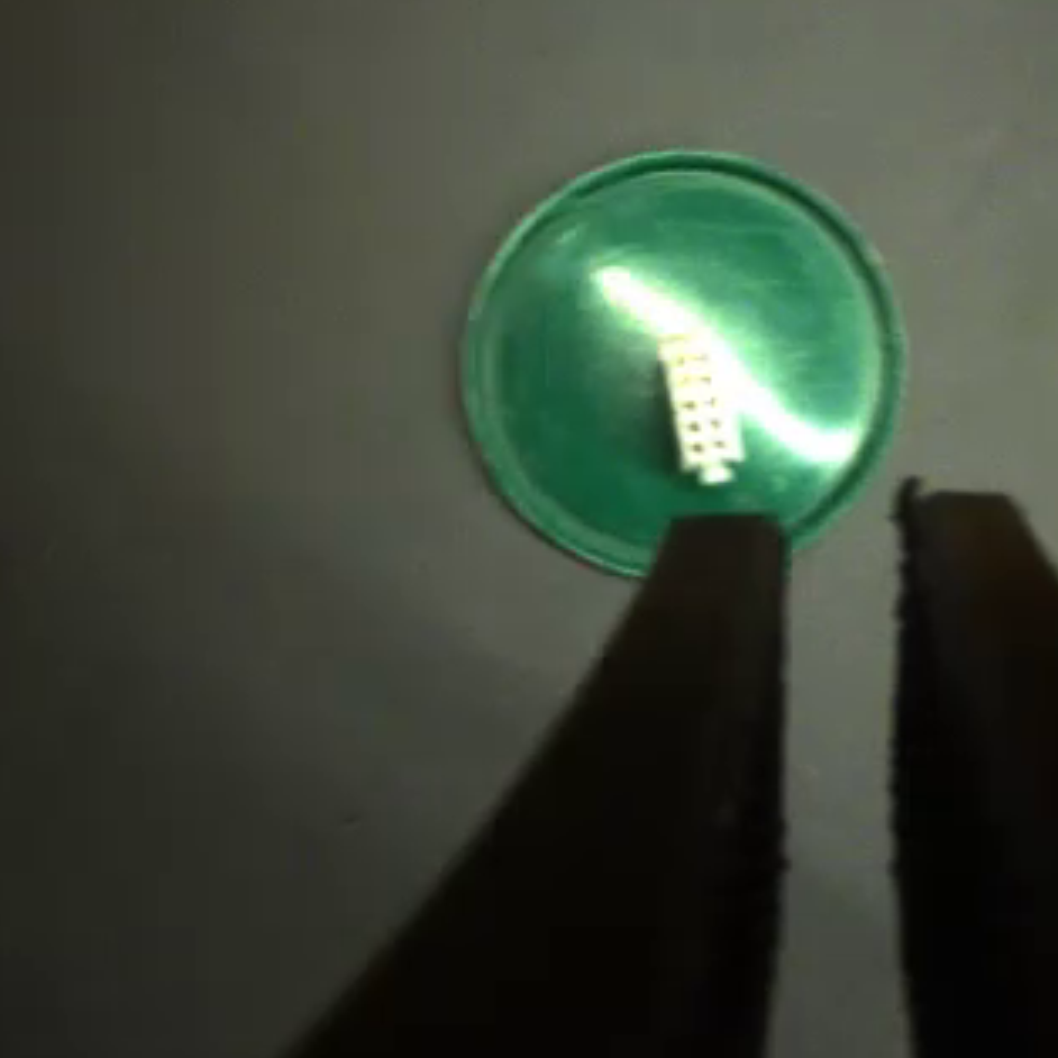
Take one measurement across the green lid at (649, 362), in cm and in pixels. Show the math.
Physical size ≈ 8.0 cm
Endpoints: (464, 398), (898, 315)
Size in the image = sqrt((898 - 464)^2 + (398 - 315)^2) = 442 px
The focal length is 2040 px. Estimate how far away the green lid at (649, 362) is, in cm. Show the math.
Distance = focal length * physical size / size in the image = 2040 * 8.0 / 442 = 36.9 cm
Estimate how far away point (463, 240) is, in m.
0.357
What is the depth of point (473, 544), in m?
0.358
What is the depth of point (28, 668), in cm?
34.8
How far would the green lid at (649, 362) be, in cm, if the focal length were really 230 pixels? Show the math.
Distance = focal length * physical size / size in the image = 230 * 8.0 / 442 = 4.2 cm
